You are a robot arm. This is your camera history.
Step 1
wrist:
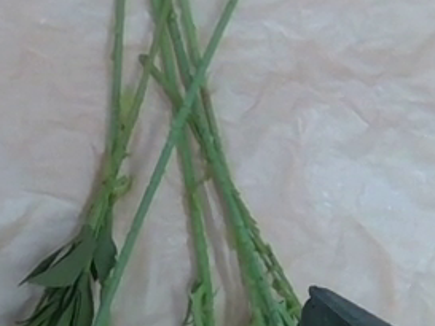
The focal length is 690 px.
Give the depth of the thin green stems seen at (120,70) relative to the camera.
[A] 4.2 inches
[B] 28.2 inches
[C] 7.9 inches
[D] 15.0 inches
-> [D] 15.0 inches
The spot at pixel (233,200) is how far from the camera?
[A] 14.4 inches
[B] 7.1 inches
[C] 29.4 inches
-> [A] 14.4 inches
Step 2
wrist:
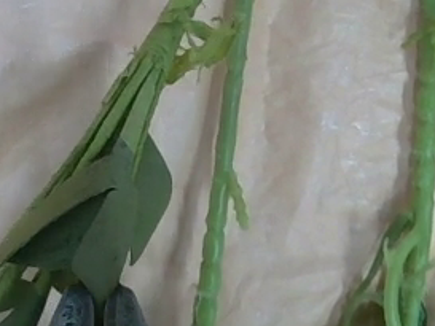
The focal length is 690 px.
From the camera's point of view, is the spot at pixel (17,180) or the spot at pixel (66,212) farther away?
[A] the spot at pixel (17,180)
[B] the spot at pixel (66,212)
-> [A] the spot at pixel (17,180)
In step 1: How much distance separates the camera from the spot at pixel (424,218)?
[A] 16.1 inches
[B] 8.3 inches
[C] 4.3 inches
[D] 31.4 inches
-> [A] 16.1 inches
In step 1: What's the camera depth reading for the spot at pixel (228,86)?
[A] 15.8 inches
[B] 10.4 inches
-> [A] 15.8 inches
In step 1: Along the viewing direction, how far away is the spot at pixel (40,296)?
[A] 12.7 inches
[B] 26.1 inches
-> [A] 12.7 inches
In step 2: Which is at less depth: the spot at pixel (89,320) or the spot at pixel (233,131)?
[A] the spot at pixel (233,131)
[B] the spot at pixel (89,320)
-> [B] the spot at pixel (89,320)
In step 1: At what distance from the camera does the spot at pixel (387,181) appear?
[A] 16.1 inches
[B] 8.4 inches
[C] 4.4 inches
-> [A] 16.1 inches
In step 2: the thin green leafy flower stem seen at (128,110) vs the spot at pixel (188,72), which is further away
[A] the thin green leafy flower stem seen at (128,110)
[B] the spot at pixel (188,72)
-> [B] the spot at pixel (188,72)
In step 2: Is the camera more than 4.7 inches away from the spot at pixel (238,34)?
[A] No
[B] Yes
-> [B] Yes
